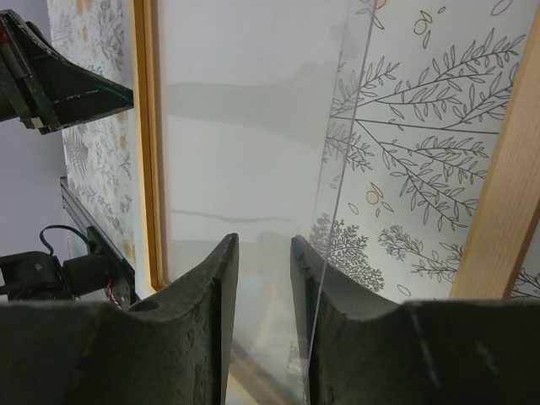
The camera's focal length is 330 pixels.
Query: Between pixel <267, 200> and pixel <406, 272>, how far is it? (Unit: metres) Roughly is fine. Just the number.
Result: 0.11
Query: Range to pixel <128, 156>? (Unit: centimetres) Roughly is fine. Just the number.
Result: 42
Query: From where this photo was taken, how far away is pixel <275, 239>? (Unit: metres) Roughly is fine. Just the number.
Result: 0.24
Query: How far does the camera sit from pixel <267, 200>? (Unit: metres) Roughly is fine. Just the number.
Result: 0.24
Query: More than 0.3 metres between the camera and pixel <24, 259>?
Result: yes
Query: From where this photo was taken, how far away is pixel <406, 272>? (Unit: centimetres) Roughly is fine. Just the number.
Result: 17
